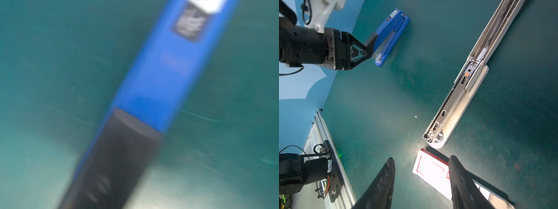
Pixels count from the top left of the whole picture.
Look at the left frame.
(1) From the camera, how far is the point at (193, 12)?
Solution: 10.6 cm
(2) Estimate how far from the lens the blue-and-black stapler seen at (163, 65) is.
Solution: 10.3 cm
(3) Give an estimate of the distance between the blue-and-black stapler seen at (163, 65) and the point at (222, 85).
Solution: 5.9 cm
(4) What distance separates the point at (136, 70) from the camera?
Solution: 10.4 cm
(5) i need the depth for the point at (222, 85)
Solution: 14.6 cm
